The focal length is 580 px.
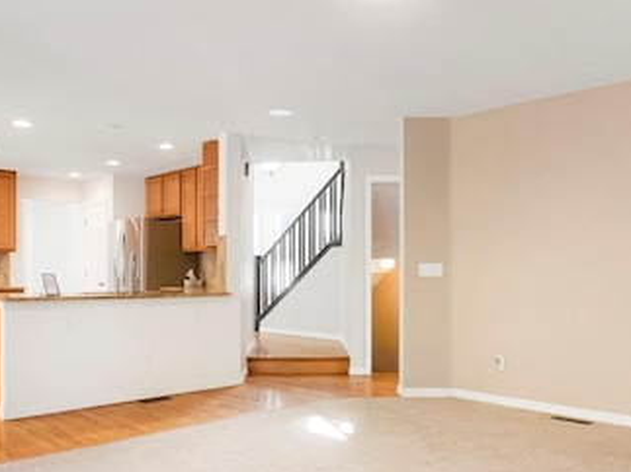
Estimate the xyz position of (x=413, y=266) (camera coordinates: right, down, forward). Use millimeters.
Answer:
(869, 288, 5328)

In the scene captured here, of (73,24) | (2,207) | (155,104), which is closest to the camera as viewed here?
(73,24)

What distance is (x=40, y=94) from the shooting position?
172 inches

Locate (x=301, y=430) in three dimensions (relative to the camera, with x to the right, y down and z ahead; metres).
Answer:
(-0.11, 1.39, 4.04)

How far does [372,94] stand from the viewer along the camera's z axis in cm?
466

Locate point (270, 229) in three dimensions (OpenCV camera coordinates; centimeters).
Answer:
(-88, -11, 1083)

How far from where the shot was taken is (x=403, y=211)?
5.38m

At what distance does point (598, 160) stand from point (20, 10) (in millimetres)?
4079

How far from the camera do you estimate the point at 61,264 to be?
27.2 feet

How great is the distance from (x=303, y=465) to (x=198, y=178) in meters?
4.75

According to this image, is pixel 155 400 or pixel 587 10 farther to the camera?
pixel 155 400

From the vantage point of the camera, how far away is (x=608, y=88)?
15.1 feet

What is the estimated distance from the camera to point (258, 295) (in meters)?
9.51

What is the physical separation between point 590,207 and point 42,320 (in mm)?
4364

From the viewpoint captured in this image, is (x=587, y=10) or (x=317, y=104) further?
(x=317, y=104)

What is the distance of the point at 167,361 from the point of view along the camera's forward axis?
5.17 m

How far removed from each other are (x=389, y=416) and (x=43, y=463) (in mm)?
2516

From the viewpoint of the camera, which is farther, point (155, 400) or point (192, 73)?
point (155, 400)

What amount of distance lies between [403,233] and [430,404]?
5.03 ft

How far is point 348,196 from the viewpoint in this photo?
22.0 ft

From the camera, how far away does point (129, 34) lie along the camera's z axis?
3.32 metres

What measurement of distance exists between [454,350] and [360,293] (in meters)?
1.56

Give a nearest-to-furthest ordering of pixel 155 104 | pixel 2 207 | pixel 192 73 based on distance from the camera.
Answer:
pixel 192 73 → pixel 155 104 → pixel 2 207
